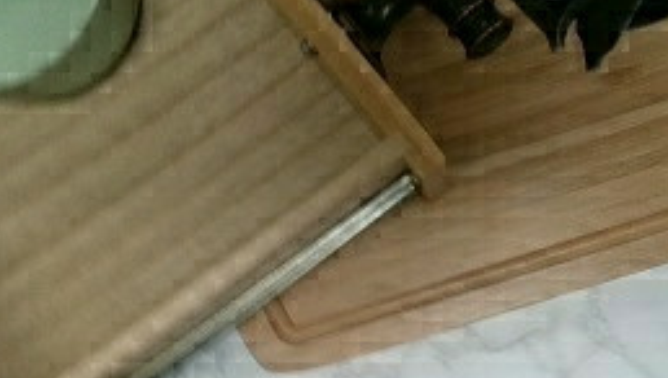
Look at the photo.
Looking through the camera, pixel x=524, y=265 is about 384 millimeters away.
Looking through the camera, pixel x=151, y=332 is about 302 millimeters away.
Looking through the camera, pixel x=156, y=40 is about 407 millimeters away.
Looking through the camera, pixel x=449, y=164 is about 394 millimeters away.
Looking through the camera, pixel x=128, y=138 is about 405 millimeters away.
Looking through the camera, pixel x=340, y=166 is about 386 millimeters away.
